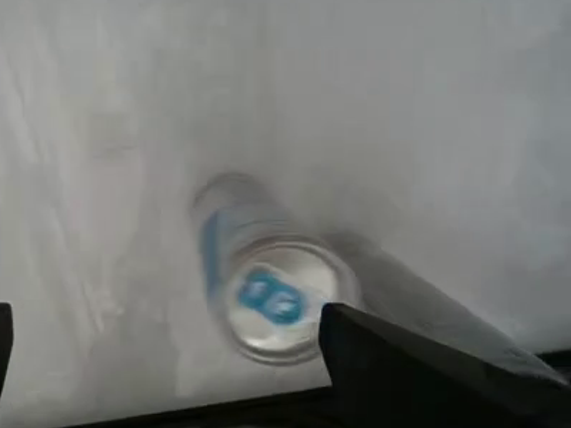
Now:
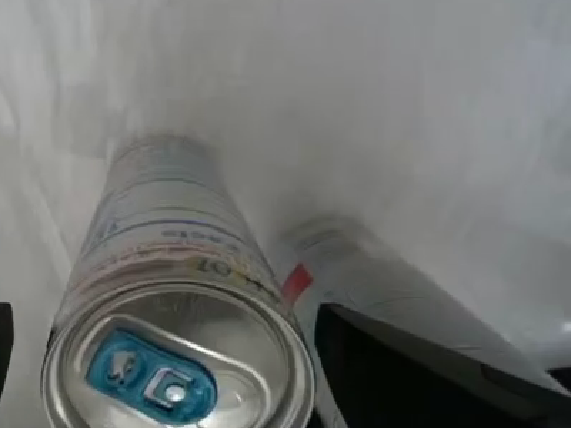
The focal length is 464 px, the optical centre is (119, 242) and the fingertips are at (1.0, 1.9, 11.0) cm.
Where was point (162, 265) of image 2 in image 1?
[277, 236]
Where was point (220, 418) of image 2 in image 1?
[305, 323]
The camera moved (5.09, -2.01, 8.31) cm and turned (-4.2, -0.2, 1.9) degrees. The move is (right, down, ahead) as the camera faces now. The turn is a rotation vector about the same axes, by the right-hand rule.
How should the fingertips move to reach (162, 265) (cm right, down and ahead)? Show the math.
Same point in image 1: (277, 236)
Lens distortion: small
Corrected for the turn = (277, 236) rotated by (4.2, 0.2, -1.9) degrees = (279, 197)
Shift in x = 279 - 162 = 117 px
Pixels from centre = 279 - 119 = 160 px
Depth = (focal length × move right - pixels from centre × move ahead) / shift = (464 × 5.09 - 160 × 8.31) / 117 = (2361.76 - 1329.6) / 117 = 1032.16 / 117 = 8.8 cm
Right of the camera = (x - centre x) × depth / focal length = (162 - 119) × 8.8 / 464 = 0.8 cm
Down from the camera = (y - centre y) × depth / focal length = (265 - 242) × 8.8 / 464 = 0.4 cm
Offset = (right, down, depth) - fingertips = (0.8, 0.4, 8.8) - (1.0, 1.9, 11.0) = (-0.2, -1.5, -2.2) cm
Between the fingers? no
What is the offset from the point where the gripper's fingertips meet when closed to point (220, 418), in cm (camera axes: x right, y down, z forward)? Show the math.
Same point in image 1: (305, 323)
Lens distortion: small
Corrected for the turn = (305, 323) rotated by (4.2, 0.2, -1.9) degrees = (307, 282)
Shift in y = 282 - 418 = -136 px
Pixels from centre = 282 - 242 = 40 px
Depth = (focal length × move down - pixels from centre × move ahead) / shift = (464 × (-2.01) - 40 × 8.31) / (-136) = (-932.64 - 332.4) / (-136) = -1265.04 / (-136) = 9.3 cm
Right of the camera = (x - centre x) × depth / focal length = (220 - 119) × 9.3 / 464 = 2.0 cm
Down from the camera = (y - centre y) × depth / focal length = (418 - 242) × 9.3 / 464 = 3.5 cm
Offset = (right, down, depth) - fingertips = (2.0, 3.5, 9.3) - (1.0, 1.9, 11.0) = (1.0, 1.6, -1.7) cm
Between the fingers? yes
